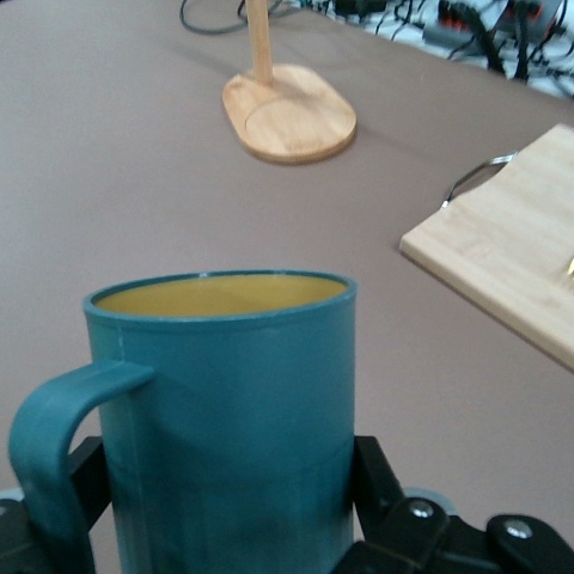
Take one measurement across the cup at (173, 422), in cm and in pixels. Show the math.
Physical size ≈ 8.5 cm
Endpoints: (13, 422), (353, 422)
Apparent size = 353 - 13 = 340 px
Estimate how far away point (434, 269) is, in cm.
38.1
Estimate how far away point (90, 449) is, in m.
0.14
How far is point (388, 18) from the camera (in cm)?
72.9
